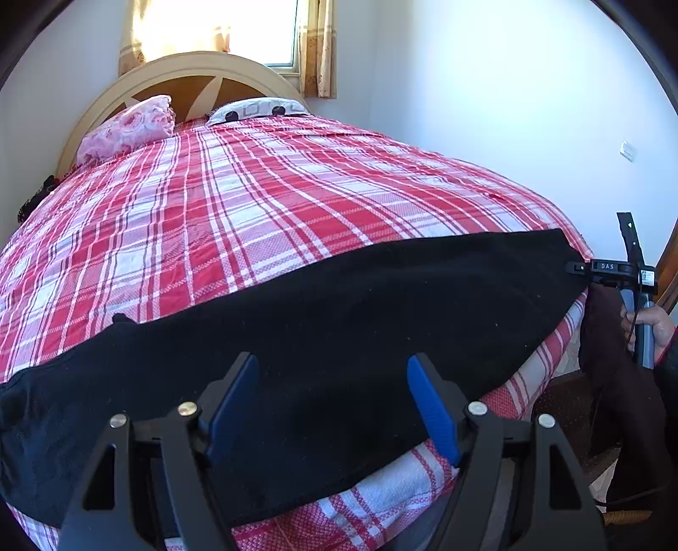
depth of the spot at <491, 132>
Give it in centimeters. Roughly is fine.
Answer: 115 centimeters
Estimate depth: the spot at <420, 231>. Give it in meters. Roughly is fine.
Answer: 0.26 meters
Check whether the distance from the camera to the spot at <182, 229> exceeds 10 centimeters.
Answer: yes
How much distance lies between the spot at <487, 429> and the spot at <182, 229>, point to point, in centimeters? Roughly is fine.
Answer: 36 centimeters
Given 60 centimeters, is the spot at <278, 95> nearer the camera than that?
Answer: no
